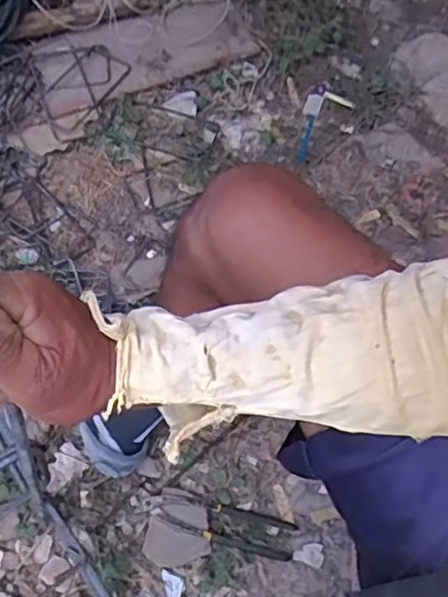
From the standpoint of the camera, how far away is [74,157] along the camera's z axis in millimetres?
1057

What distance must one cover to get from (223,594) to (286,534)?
0.114 m

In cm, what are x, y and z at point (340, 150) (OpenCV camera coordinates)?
(19.3, -25.1, 112.2)

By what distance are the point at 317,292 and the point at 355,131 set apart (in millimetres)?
842

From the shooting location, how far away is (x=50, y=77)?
111.4 centimetres

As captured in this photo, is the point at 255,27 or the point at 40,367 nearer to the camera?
the point at 40,367

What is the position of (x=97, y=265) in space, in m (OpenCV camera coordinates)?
(-0.202, -0.049, 0.952)

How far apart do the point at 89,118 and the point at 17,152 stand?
144 millimetres

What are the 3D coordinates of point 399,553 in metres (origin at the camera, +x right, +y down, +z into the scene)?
(0.129, 0.193, 0.468)

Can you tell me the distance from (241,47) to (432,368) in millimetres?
983

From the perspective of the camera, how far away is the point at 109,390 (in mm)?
316

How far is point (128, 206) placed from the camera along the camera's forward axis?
1.018 m

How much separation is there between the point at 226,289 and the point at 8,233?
566mm

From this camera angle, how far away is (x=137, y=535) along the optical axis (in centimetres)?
77.4

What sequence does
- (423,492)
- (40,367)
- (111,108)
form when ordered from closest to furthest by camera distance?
(40,367), (423,492), (111,108)

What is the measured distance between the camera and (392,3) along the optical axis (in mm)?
1287

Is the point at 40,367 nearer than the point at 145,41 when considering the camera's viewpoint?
Yes

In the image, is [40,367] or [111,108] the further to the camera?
[111,108]

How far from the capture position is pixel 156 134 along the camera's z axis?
1090 mm

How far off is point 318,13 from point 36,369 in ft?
3.613

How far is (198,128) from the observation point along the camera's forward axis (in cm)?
110.5

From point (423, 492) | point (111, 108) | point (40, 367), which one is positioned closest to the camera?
point (40, 367)

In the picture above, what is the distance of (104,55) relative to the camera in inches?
44.87
